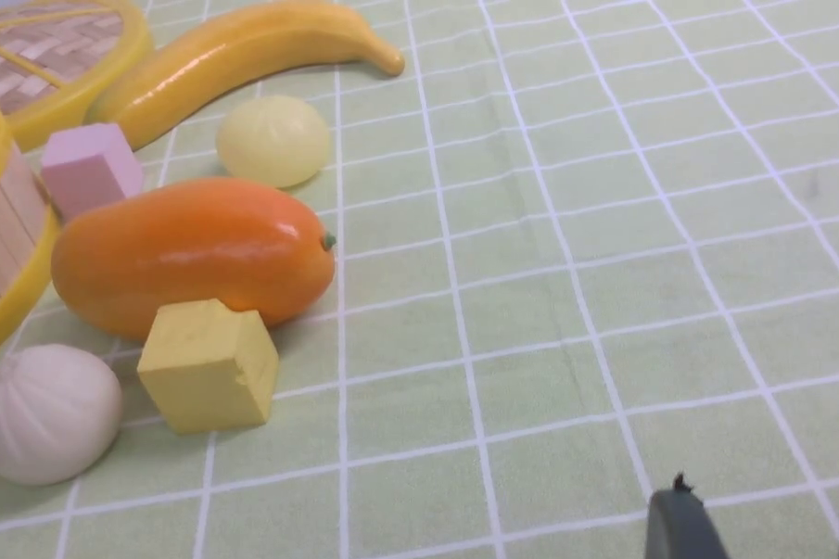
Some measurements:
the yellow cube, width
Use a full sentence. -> Side to side, the width of the yellow cube is about 2.1 inches.
